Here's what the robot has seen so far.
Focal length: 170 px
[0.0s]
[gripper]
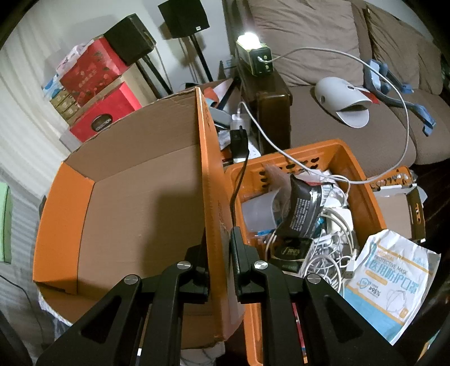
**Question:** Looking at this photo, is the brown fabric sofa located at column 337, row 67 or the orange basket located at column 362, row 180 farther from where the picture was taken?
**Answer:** the brown fabric sofa

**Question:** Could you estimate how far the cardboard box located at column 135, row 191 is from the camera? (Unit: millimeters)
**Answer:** ~254 mm

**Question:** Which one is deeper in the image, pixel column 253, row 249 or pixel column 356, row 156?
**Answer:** pixel column 356, row 156

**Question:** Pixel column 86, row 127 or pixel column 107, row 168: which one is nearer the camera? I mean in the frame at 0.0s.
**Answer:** pixel column 107, row 168

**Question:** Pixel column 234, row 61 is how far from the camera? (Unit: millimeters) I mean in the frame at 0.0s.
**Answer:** ~702 mm

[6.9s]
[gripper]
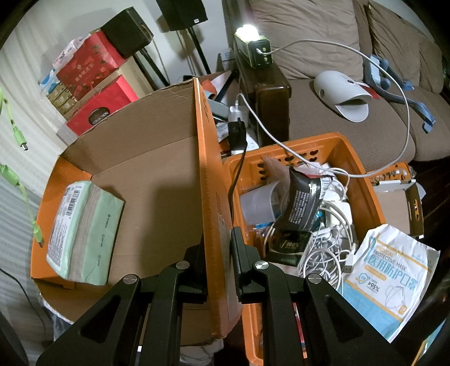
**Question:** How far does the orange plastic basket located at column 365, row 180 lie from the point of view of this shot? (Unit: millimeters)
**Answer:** ~208 mm

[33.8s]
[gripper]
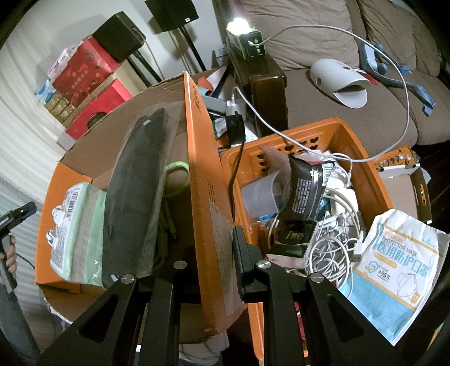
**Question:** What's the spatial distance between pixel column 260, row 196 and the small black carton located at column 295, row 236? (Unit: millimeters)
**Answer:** ~80 mm

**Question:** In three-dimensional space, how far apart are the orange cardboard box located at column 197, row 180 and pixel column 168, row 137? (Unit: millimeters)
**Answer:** ~96 mm

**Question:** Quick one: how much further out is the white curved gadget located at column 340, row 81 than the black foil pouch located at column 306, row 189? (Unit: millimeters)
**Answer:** ~137 mm

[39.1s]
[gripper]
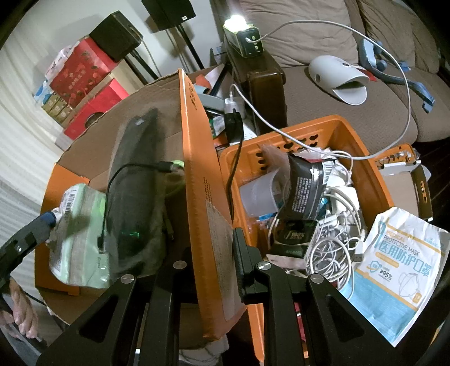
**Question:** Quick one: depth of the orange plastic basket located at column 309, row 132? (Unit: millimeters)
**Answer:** ~263 mm

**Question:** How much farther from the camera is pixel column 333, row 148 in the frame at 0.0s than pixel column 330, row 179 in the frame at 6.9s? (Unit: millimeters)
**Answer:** 62 mm

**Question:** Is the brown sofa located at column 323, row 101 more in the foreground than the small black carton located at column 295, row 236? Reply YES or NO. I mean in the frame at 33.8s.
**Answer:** NO

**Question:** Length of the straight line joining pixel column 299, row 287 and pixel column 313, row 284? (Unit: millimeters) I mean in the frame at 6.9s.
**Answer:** ~8 mm

